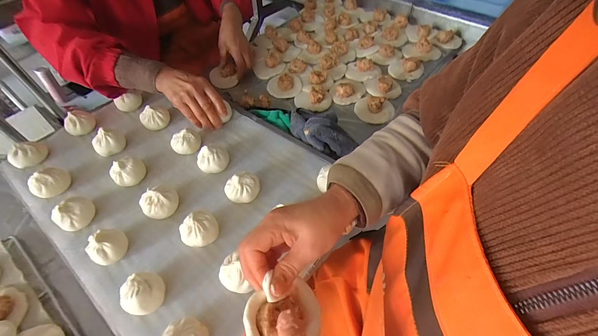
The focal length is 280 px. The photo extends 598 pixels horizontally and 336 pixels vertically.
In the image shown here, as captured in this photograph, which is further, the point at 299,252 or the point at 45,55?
the point at 45,55

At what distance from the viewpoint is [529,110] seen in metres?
0.173

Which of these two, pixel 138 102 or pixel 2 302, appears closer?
pixel 2 302

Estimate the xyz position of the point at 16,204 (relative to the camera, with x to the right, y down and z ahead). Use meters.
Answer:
(-0.537, 0.069, 0.537)

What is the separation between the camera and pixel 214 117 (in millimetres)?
574

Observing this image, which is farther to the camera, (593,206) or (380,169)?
(380,169)

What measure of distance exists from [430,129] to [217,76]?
0.599 meters

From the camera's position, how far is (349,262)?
1.560 feet

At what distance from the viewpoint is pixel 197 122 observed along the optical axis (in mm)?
571

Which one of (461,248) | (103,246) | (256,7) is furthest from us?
(256,7)

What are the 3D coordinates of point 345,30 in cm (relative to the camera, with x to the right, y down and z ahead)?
(14.3, -42.3, 86.8)

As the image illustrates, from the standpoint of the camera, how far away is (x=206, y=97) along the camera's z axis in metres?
0.550

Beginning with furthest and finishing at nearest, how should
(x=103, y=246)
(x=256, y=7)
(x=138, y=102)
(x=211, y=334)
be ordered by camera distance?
(x=256, y=7) > (x=138, y=102) > (x=103, y=246) > (x=211, y=334)

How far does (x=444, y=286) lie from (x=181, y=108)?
0.524m

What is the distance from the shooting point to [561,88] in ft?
0.530

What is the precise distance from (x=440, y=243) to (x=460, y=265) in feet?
0.081

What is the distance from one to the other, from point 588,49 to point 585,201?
0.282 ft

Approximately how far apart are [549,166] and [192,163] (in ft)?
1.656

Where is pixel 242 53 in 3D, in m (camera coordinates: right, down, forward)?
(-0.139, -0.283, 0.701)

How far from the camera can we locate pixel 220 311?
376 mm

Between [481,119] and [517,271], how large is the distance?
4.23 inches

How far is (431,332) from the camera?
194mm

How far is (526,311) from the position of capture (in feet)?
0.483
